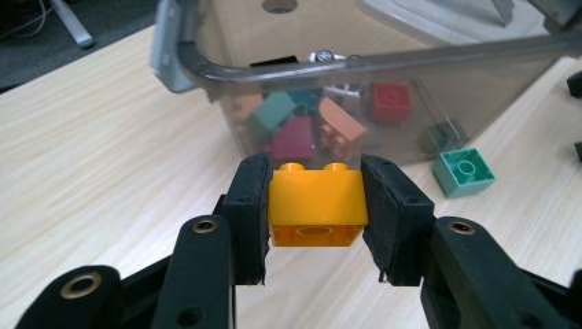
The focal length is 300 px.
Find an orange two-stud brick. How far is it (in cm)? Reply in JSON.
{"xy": [316, 204], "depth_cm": 9.4}
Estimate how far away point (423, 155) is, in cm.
24.9
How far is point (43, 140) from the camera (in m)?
0.286
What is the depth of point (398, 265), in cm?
7.6
